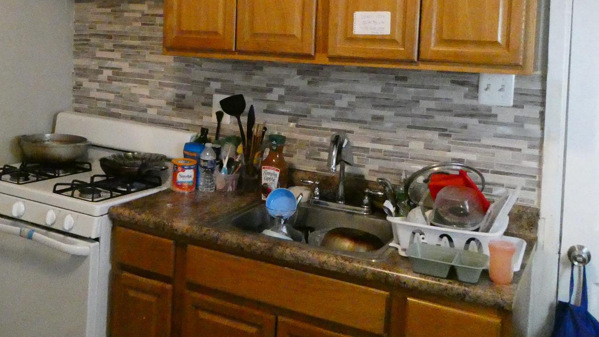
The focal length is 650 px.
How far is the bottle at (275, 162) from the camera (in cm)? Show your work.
Edge pixels: (269, 135), (267, 196)
Physical size ≈ 25.0 cm
Apparent size = √((269 − 267)² + (196 − 135)²) = 61 px
Distance = focal length × physical size ÷ apparent size = 650 × 25.0 ÷ 61 = 266.4 cm
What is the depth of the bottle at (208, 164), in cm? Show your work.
Edge pixels: (209, 143), (206, 192)
Physical size ≈ 20.8 cm
Apparent size = √((209 − 206)² + (192 − 143)²) = 49 px
Distance = focal length × physical size ÷ apparent size = 650 × 20.8 ÷ 49 = 275.9 cm
